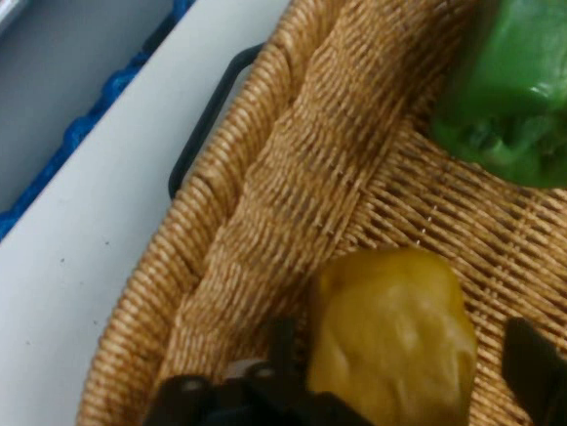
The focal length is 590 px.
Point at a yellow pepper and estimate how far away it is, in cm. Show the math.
Location: (394, 341)
Opposite edges: (312, 340), (475, 340)
Apparent size = 475 - 312 = 163 px
Actual size ≈ 5.0 cm
Depth = focal length * actual size / apparent size = 590 * 5.0 / 163 = 18.1 cm
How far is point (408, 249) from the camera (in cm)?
19.6
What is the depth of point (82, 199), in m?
0.260
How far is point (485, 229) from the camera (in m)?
0.235
